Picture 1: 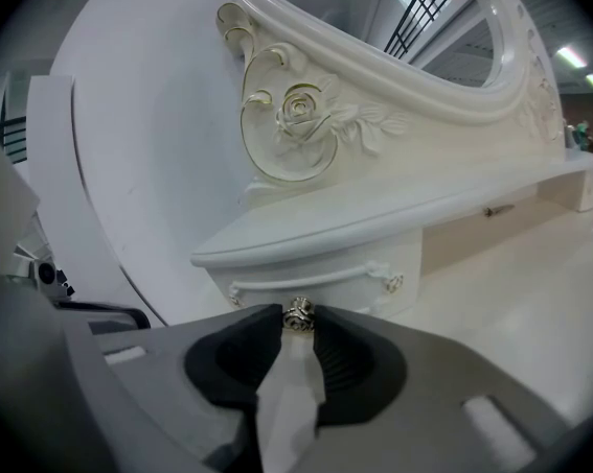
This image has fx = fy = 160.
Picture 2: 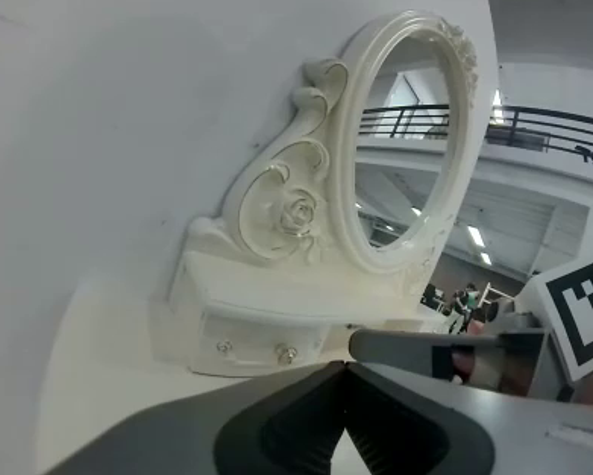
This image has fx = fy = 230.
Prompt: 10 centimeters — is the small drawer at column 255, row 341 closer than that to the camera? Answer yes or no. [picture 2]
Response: no

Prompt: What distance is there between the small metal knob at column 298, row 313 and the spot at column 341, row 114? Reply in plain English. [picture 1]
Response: approx 20.9 centimeters

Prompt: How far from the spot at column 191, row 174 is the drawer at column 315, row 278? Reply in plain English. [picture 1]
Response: Just about 30.2 centimeters.

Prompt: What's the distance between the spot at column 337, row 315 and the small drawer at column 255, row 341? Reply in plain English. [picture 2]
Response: Around 10.4 centimeters.

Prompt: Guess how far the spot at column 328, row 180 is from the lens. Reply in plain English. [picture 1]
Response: I'd estimate 19.3 centimeters.

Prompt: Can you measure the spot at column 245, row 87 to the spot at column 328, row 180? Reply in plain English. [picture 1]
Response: I get 16.8 centimeters.

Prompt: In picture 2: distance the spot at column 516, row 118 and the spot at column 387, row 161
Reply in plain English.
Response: Approximately 209.0 centimeters.

